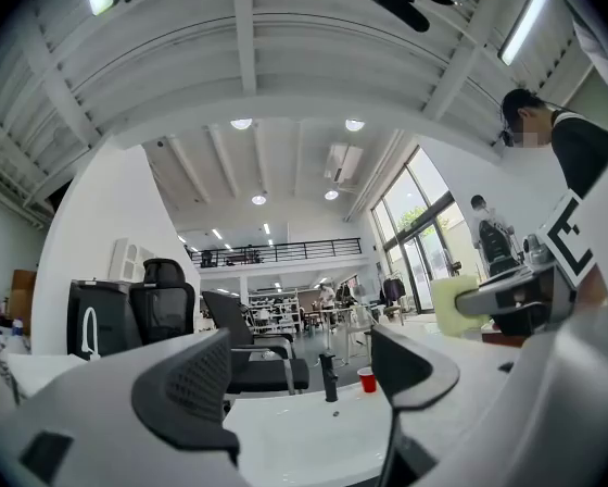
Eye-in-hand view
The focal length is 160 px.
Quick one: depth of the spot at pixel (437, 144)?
~2810mm
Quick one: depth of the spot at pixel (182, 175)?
~4810mm
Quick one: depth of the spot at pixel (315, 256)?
~6724mm
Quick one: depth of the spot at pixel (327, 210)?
~7422mm
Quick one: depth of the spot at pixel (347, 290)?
~2590mm
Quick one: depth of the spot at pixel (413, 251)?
~4543mm
